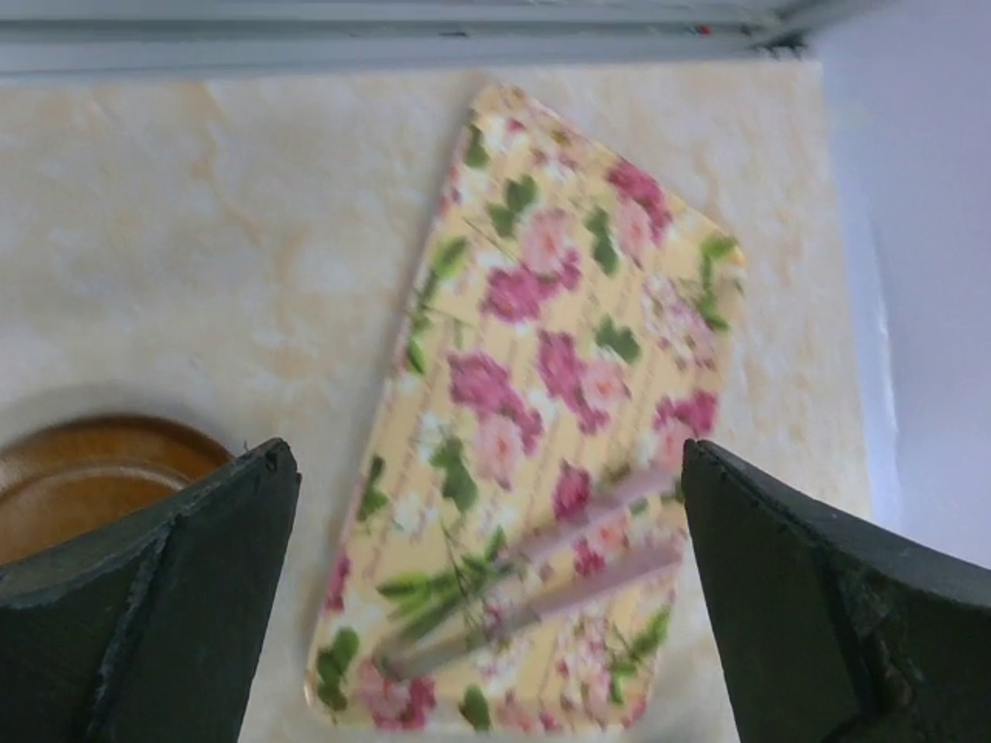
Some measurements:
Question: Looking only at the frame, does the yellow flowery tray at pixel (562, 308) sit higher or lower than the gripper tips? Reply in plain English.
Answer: In the frame, the yellow flowery tray at pixel (562, 308) appears higher than the gripper tips.

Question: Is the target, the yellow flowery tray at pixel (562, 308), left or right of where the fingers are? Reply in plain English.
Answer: My answer: right.

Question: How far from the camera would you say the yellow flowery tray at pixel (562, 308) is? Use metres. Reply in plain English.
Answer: It's 0.351 meters away.

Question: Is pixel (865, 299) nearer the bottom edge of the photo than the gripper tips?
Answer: No.

